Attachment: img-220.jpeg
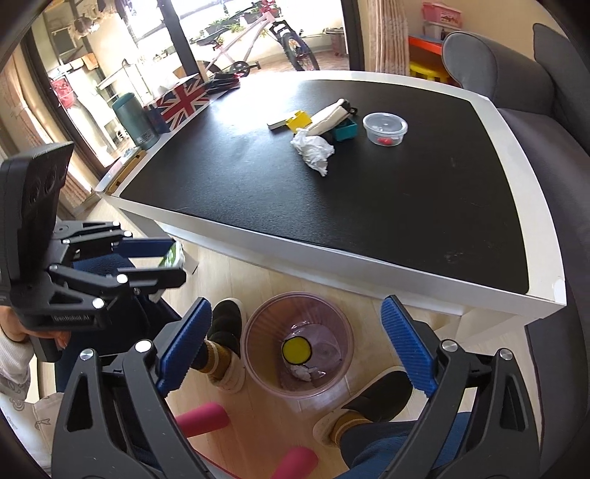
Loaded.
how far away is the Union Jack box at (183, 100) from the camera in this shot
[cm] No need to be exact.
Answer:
45
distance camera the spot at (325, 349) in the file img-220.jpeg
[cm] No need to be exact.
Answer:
54
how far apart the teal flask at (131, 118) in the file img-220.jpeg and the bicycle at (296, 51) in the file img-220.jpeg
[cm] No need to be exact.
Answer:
152
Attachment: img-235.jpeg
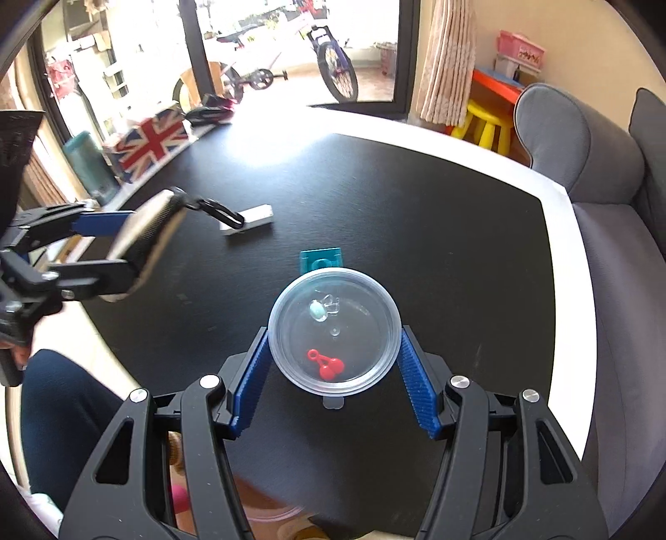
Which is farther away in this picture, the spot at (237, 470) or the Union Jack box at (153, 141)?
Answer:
Union Jack box at (153, 141)
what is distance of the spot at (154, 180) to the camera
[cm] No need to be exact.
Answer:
36
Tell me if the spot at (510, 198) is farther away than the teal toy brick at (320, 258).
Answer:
yes
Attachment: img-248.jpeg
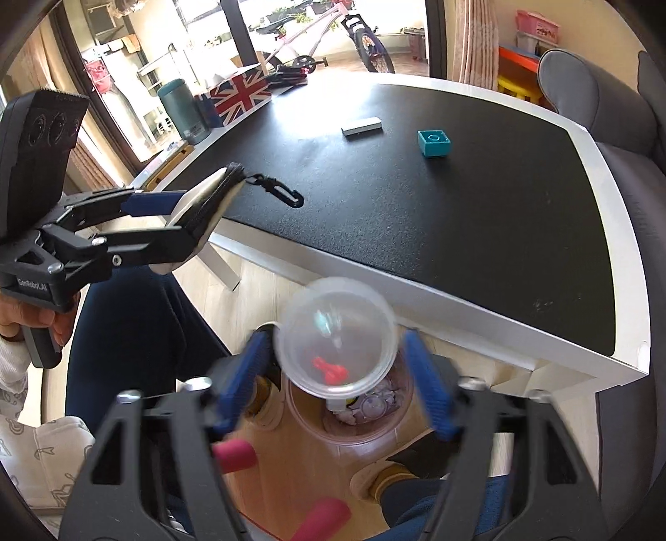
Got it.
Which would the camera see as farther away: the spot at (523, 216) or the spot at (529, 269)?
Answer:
spot at (523, 216)
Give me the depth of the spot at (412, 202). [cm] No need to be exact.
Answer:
23
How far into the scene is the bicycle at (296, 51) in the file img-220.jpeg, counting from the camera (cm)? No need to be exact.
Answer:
129
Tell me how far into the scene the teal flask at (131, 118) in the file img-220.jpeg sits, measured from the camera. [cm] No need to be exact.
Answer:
37
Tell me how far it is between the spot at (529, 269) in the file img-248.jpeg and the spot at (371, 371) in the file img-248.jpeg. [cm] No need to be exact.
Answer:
17
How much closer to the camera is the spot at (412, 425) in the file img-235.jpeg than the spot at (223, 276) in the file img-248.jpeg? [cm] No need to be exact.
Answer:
56
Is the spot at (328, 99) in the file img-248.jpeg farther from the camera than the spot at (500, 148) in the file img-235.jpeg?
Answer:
no
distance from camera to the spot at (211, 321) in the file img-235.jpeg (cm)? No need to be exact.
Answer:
21
